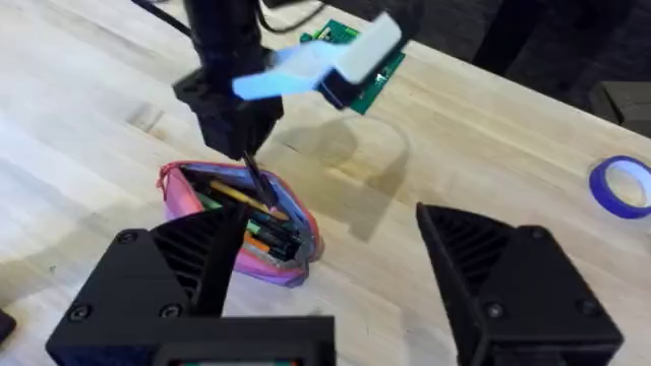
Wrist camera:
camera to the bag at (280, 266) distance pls 0.437 metres, roughly.
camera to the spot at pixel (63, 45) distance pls 0.652 metres, roughly.
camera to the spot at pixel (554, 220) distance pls 0.548 metres, roughly.
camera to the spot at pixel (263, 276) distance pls 0.454 metres, roughly.
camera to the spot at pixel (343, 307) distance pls 0.481 metres, roughly.
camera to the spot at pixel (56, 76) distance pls 0.621 metres, roughly.
